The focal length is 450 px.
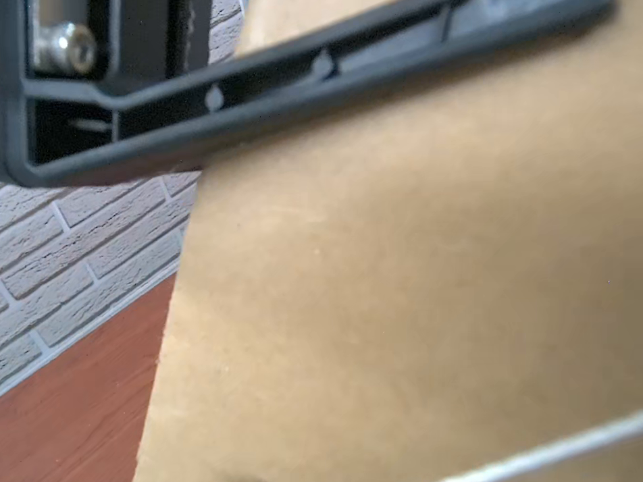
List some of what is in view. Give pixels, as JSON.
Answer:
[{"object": "white string", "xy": [498, 465]}]

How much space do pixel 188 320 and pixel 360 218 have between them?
0.04m

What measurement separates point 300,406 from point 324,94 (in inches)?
2.11

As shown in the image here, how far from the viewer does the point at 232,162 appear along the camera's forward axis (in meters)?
0.09

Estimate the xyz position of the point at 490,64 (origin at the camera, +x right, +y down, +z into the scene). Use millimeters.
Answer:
(23, -24, 76)

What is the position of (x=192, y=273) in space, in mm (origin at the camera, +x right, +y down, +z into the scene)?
(-28, 6, 93)

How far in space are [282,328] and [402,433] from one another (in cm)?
2.8

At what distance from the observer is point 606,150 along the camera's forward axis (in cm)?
7.4

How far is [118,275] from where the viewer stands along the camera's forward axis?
0.64 m

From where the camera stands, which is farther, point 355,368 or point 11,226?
point 11,226

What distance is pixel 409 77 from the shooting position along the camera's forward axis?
0.07m

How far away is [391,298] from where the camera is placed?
0.274ft

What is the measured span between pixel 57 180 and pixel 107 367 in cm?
48.8

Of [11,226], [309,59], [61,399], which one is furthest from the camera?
[11,226]

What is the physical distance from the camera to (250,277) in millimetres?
88

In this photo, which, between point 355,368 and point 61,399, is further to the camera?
point 61,399

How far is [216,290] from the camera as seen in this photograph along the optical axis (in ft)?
0.30

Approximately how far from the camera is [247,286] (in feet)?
0.29
